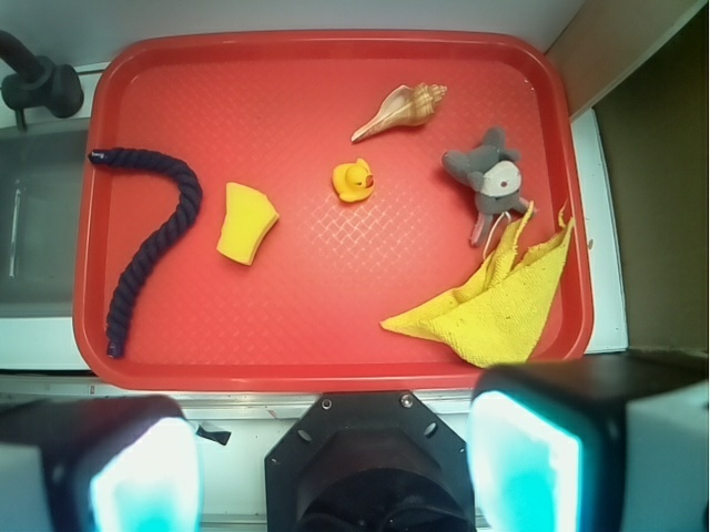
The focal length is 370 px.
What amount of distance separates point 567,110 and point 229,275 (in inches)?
12.29

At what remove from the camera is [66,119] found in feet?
1.003

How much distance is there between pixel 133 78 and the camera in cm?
30.2

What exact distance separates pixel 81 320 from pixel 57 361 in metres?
0.058

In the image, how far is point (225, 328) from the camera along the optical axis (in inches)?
11.10

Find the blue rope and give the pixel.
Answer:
(156,237)

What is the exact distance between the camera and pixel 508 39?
29.8cm

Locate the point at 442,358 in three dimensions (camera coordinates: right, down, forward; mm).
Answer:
(81, 67, 281)

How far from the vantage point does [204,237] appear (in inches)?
11.38

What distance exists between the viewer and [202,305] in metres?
0.284

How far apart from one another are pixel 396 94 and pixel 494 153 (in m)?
0.089

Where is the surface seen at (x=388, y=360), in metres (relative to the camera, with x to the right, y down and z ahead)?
(0.040, 0.069, 0.281)

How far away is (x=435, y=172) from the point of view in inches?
11.69

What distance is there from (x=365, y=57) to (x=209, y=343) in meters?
0.270

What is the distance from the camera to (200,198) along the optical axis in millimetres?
287
